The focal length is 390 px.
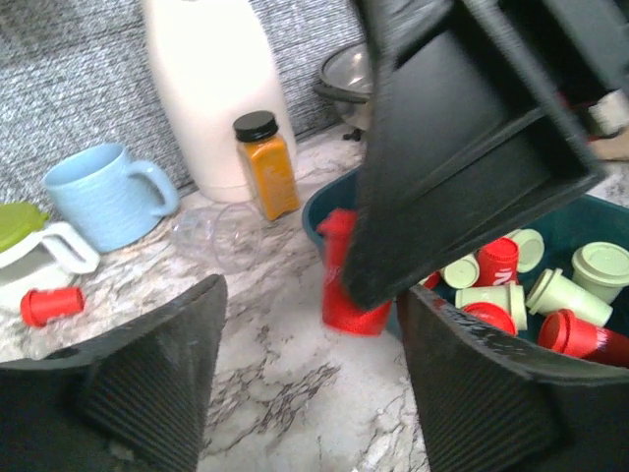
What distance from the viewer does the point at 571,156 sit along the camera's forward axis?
0.099 meters

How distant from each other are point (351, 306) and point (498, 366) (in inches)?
2.87

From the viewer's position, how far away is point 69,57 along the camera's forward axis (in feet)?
1.390

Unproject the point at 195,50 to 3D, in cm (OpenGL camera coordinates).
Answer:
(-11.0, 17.3, -35.4)

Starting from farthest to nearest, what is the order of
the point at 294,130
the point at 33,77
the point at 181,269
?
the point at 294,130 > the point at 33,77 > the point at 181,269

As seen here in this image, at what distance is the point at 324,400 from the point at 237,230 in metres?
0.217

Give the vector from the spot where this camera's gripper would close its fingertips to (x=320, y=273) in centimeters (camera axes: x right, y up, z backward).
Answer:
(1.2, -1.5, -20.0)

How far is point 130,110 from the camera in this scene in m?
0.481

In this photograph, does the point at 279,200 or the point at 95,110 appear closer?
the point at 279,200

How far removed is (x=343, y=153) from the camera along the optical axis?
0.506 m

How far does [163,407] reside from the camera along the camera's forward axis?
9.5 centimetres

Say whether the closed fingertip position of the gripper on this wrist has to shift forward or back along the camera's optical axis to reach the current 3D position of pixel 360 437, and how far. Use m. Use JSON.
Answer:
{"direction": "forward", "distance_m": 0.088}

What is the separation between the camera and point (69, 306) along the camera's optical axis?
0.349m

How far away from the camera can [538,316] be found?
27.1 centimetres

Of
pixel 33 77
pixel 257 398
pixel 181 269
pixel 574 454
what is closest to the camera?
pixel 574 454

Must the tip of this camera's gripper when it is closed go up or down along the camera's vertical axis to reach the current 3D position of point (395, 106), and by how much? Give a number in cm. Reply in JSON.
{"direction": "up", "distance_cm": 5.6}

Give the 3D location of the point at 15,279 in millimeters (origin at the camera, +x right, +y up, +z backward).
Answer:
(-289, -41, -369)

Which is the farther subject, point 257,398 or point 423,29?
point 257,398

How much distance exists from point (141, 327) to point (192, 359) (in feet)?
0.088

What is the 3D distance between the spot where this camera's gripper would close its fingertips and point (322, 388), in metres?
0.145

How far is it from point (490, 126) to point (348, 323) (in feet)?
0.262

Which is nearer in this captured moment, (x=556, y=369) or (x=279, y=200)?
(x=556, y=369)

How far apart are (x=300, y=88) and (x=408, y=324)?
53.0cm

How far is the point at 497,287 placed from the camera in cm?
26.4

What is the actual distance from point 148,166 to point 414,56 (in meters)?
0.341

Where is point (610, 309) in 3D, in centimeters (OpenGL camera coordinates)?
(19.2, -4.6, -24.6)

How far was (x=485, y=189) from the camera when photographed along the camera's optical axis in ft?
0.375
